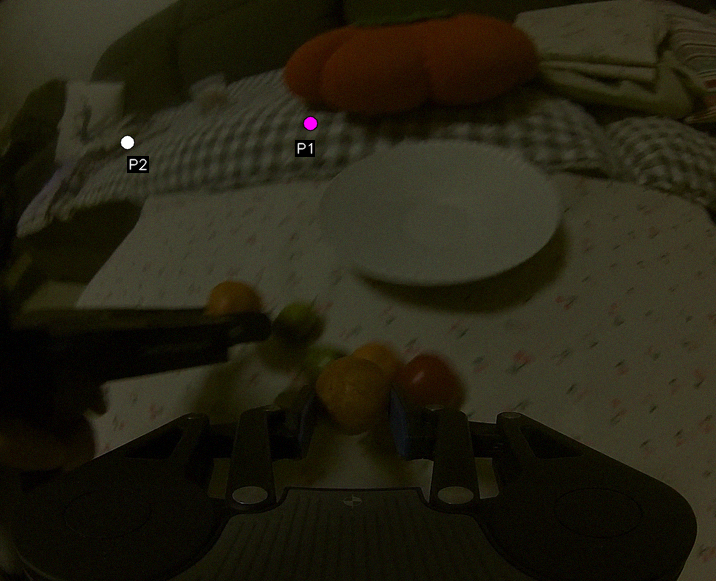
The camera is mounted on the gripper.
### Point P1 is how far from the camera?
approximately 42.3 centimetres

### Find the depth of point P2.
approximately 78.3 centimetres

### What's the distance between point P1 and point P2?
approximately 73.1 centimetres

